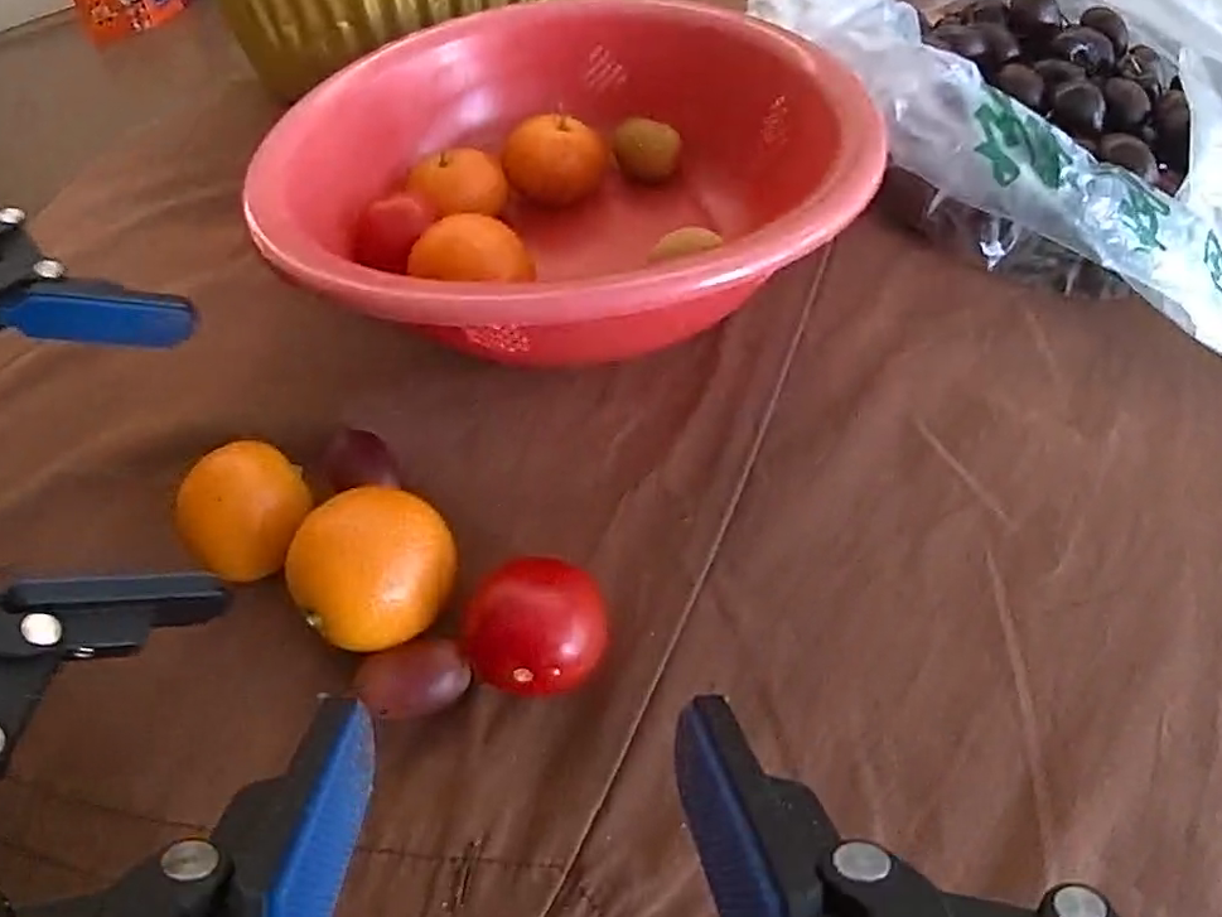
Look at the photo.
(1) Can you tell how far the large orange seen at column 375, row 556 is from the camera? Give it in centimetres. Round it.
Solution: 16 centimetres
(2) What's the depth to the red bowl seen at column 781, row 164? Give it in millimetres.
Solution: 229 millimetres
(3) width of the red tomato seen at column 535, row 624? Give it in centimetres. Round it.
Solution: 3 centimetres
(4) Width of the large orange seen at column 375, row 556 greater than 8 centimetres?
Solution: No
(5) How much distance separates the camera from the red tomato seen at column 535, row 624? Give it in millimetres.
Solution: 157 millimetres
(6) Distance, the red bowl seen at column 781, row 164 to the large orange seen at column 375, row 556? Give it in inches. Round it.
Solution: 7 inches
